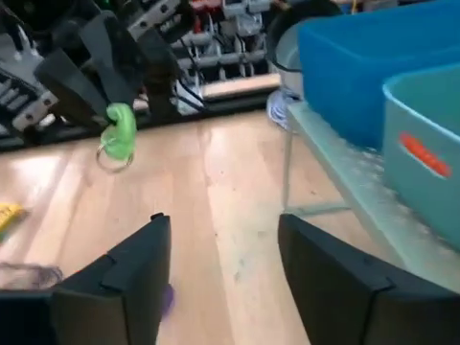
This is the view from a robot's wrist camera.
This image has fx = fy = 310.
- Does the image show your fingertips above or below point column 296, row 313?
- The fingertips appear above point column 296, row 313 in the image.
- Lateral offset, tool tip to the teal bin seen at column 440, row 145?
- Roughly 9.7 centimetres to the right for the teal bin seen at column 440, row 145.
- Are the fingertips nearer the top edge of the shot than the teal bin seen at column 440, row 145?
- No.
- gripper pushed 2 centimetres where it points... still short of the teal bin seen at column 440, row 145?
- yes
